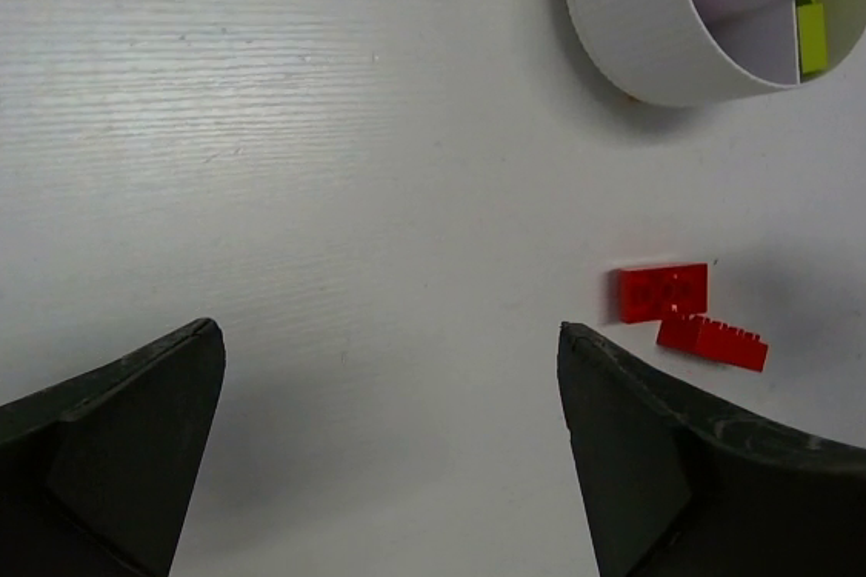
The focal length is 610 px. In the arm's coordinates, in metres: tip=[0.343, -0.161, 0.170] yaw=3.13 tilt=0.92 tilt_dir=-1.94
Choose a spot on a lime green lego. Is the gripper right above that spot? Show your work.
Lime green lego: at (812, 39)
Spot straight below the gripper: (265, 289)
Offset right in the image ~ 0.250 m
Offset up in the image ~ 0.125 m
Image right, in the arm's axes = (cos(yaw), sin(yaw)) = (cos(3.13), sin(3.13)) = (-1.000, 0.012)
Image up, in the arm's axes = (-sin(yaw), cos(yaw)) = (-0.012, -1.000)
Move = offset right * image right + offset up * image up = 0.250 * (-1.000, 0.012) + 0.125 * (-0.012, -1.000) = (-0.252, -0.122) m
Target = tip + move = (0.343, -0.161) + (-0.252, -0.122) = (0.091, -0.283) m
Distance to move = sqrt((-0.252)**2 + (-0.122)**2) = 0.280 m
Lined up (within 0.02 m)? 0.280 >= 0.02, so no
